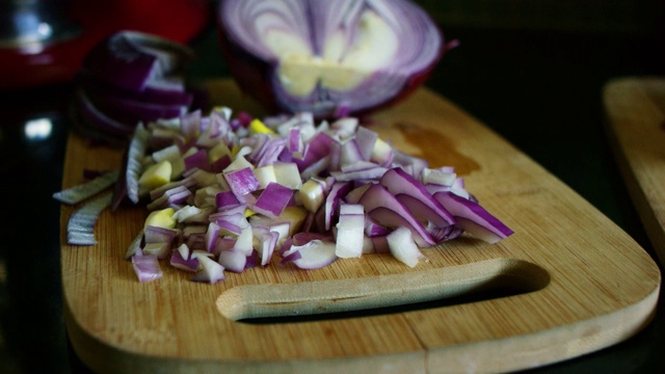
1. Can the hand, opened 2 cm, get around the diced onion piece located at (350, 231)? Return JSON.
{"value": true}
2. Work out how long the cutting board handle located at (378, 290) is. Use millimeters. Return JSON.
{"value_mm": 99}
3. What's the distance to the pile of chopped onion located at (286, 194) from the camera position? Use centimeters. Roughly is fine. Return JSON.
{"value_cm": 37}
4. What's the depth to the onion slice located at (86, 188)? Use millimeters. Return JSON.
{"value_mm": 402}
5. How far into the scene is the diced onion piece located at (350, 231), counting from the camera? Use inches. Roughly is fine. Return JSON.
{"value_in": 14}
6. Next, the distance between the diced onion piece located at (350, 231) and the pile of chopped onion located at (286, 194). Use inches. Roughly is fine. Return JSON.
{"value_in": 1}
